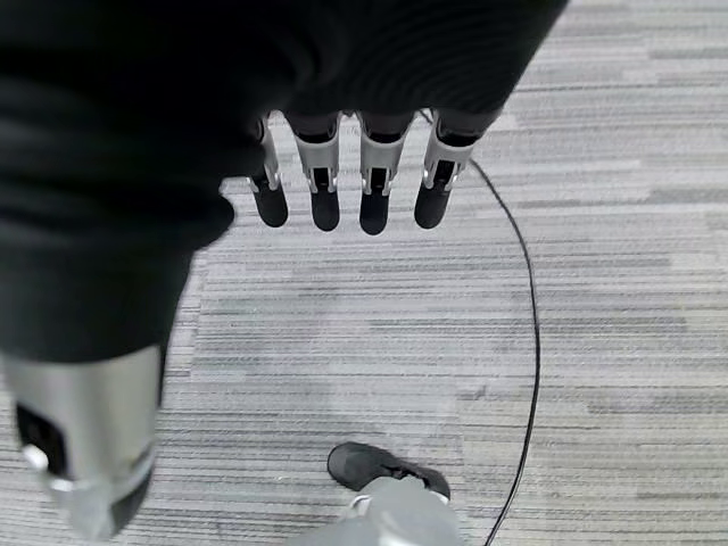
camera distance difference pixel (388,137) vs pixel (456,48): 7.1 centimetres
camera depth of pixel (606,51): 70.1 centimetres
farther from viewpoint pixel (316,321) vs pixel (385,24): pixel (316,321)
